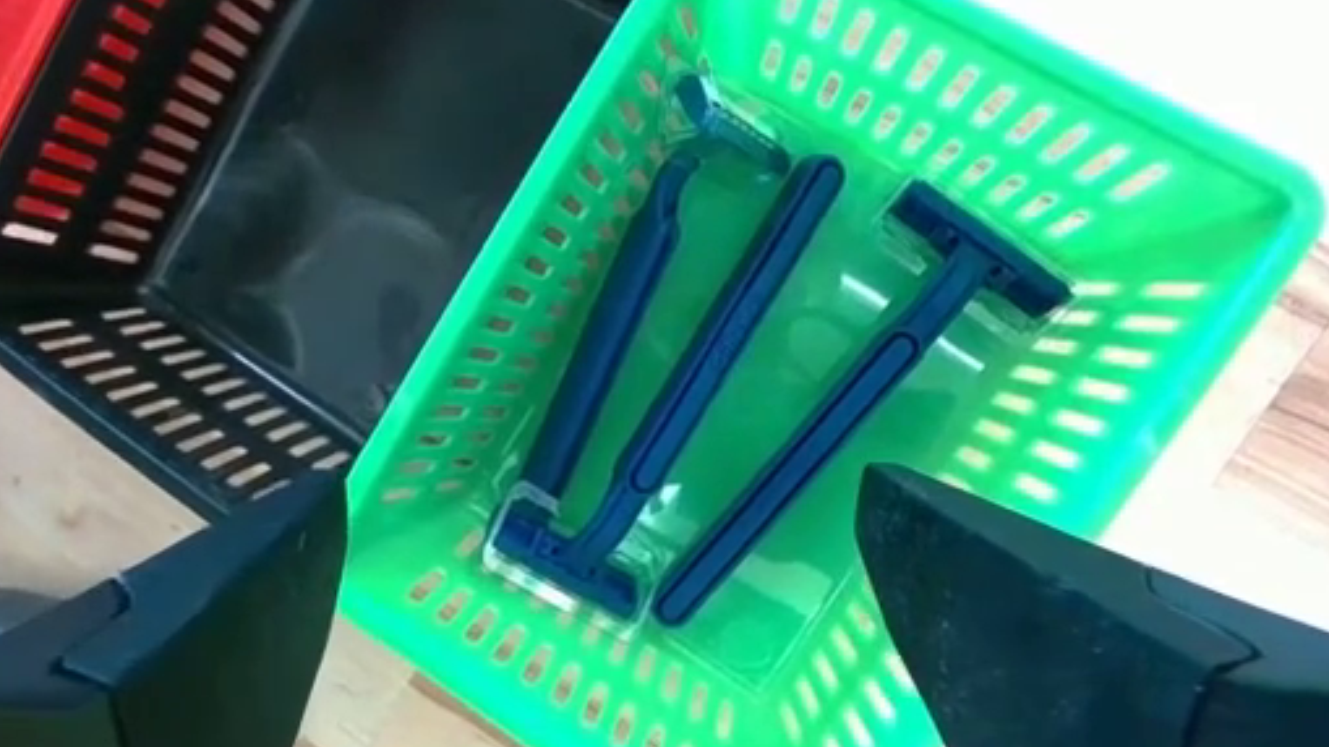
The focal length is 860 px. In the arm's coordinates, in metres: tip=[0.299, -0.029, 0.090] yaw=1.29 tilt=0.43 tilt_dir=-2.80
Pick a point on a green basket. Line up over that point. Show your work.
Green basket: at (1173, 191)
Where the gripper would land: (688, 454)
Gap right in the image ~ 0.085 m
Gap up in the image ~ 0.049 m
Image right, in the arm's axes = (cos(yaw), sin(yaw)) = (cos(1.29), sin(1.29)) = (0.277, 0.961)
Image up, in the arm's axes = (-sin(yaw), cos(yaw)) = (-0.961, 0.277)
Move = gap right * image right + gap up * image up = 0.085 * (0.277, 0.961) + 0.049 * (-0.961, 0.277) = (-0.024, 0.095) m
Goal = tip + move = (0.299, -0.029) + (-0.024, 0.095) = (0.275, 0.066) m
Length of the move = sqrt((-0.024)**2 + 0.095**2) = 0.098 m
Lined up to begin with (within 0.02 m)? 0.098 >= 0.02, so no
